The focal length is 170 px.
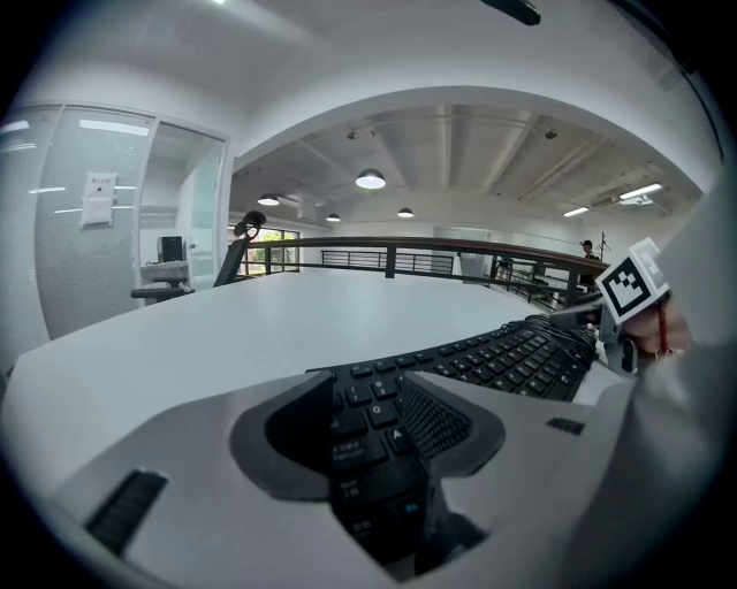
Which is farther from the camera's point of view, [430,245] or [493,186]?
[493,186]

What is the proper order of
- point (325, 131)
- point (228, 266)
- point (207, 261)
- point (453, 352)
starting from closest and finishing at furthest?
1. point (453, 352)
2. point (228, 266)
3. point (207, 261)
4. point (325, 131)

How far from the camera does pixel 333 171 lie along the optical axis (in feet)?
13.862

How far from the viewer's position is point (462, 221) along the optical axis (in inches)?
213.39

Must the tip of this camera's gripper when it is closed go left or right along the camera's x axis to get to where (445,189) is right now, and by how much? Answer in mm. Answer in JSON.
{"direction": "right", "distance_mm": 2686}

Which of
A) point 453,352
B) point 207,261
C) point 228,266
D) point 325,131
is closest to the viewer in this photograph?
point 453,352

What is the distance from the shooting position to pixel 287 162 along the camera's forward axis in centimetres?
347.8

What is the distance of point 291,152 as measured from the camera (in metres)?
3.118

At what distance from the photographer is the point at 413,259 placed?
6257mm

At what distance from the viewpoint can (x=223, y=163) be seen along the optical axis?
4.624ft

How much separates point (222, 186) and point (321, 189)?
13.975ft

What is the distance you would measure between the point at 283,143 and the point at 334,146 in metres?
2.344

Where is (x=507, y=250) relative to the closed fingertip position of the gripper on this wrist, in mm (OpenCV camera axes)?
(800, -291, 724)

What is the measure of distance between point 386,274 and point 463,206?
19.372 ft

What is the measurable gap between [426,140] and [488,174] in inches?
95.70

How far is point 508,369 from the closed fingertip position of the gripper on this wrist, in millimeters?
119

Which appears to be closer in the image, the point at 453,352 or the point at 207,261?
the point at 453,352

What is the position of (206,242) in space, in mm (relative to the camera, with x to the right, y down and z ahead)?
(-1963, -603, 1651)

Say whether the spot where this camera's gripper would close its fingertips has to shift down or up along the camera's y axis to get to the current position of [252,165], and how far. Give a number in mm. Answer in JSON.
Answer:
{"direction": "up", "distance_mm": 3088}

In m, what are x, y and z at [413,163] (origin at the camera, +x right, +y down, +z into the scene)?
(1.268, -3.449, 4.017)

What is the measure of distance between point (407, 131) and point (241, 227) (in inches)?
148.57

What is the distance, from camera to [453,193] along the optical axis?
5212mm

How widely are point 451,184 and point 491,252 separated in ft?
18.397

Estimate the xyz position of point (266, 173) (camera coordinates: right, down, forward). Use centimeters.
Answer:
(-265.9, -314.1, 372.8)

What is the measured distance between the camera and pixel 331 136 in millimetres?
2785

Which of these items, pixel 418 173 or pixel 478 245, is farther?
pixel 418 173

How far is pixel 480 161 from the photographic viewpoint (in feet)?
11.275
